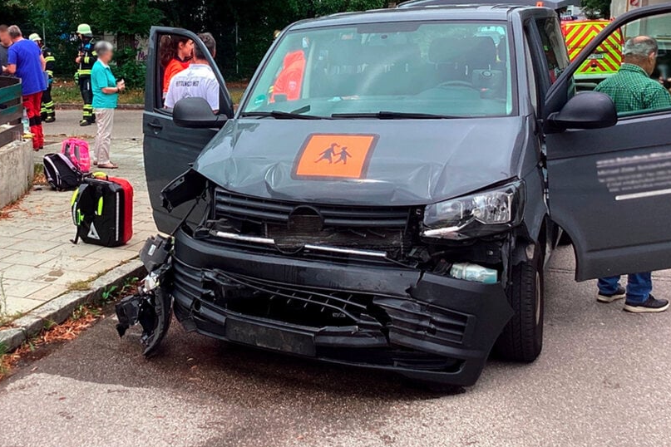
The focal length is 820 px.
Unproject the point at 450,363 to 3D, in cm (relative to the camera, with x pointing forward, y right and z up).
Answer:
(407, 57, -70)

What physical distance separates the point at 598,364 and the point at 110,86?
8456 mm

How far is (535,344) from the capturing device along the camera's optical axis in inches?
183

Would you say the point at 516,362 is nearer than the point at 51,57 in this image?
Yes

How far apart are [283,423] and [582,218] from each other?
2280mm

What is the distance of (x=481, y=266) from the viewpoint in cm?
406

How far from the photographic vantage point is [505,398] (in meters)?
4.28

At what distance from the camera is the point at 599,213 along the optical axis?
5.02m

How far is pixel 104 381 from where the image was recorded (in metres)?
4.52

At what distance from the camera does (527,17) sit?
5.56m

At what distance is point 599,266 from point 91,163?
814 centimetres

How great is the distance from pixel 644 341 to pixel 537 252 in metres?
1.20

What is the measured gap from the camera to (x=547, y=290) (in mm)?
6251

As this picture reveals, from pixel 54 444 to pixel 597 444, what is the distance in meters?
2.52

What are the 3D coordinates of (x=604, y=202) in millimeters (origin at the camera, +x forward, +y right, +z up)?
(5008, 1640, 129)

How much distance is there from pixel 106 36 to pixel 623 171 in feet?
71.4

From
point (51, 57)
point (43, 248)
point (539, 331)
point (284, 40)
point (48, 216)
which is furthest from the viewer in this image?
point (51, 57)

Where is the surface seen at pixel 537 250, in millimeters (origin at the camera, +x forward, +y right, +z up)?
(4588, 1129, -151)

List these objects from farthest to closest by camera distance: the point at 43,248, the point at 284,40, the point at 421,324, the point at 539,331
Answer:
1. the point at 43,248
2. the point at 284,40
3. the point at 539,331
4. the point at 421,324

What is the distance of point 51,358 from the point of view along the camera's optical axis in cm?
491

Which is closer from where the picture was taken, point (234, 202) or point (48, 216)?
point (234, 202)

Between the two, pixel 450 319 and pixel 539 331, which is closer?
pixel 450 319

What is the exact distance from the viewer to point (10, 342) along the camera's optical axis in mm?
4914
